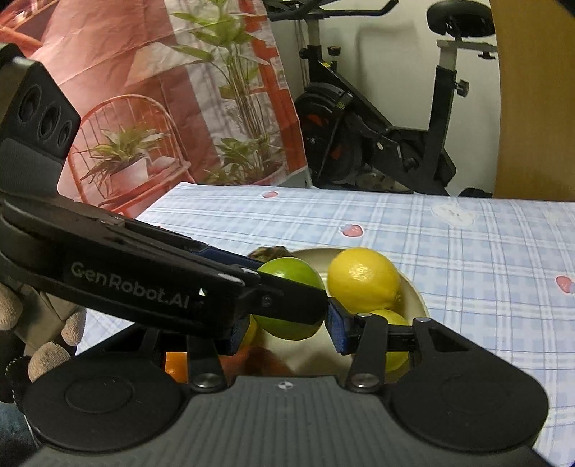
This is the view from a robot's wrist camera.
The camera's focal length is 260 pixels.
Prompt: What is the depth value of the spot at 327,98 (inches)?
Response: 39.3 in

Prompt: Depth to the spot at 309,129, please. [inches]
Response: 46.7 in

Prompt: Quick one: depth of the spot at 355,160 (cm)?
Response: 110.9 cm

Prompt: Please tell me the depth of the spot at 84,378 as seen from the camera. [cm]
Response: 4.6 cm

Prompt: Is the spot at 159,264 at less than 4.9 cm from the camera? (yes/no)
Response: no

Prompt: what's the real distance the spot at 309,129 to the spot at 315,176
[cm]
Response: 26.1 cm

